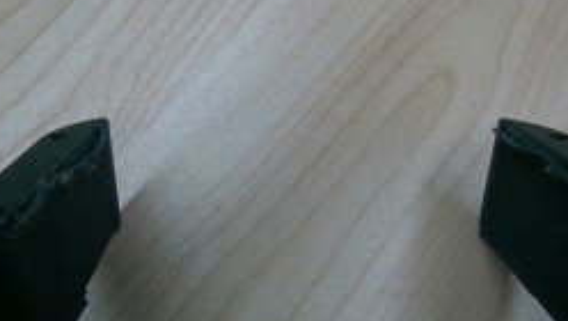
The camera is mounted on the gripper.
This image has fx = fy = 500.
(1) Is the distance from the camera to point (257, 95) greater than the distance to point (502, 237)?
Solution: yep
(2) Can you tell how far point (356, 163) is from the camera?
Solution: 10.9 centimetres
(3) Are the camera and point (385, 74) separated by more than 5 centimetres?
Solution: yep
